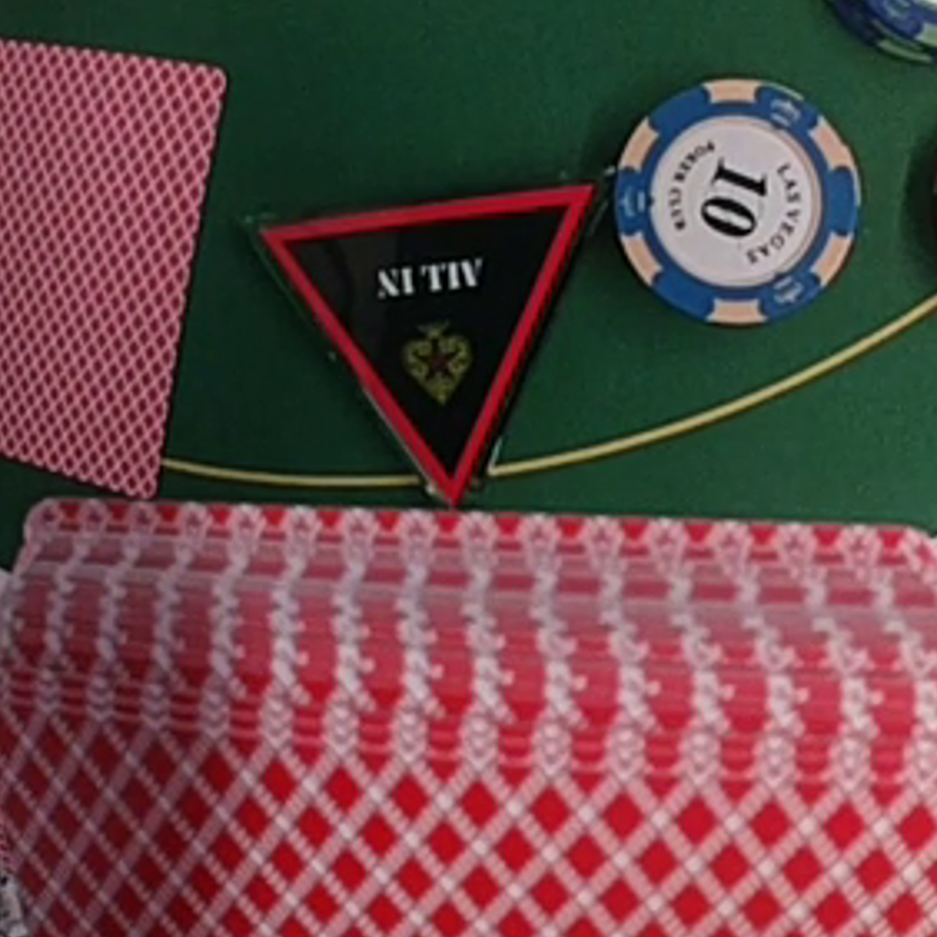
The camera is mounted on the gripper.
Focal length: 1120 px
Prompt: Judging by the image, how wide do you think the poker chip near <739, 184> is?
Response: 4.0 cm.

Prompt: which is deeper the card near <81, 174> or the poker chip near <739, 184>
Response: The card.

Prompt: So how far is the red-rimmed black triangle near <436, 294> from the poker chip near <739, 184>?
Response: 5.5 cm.

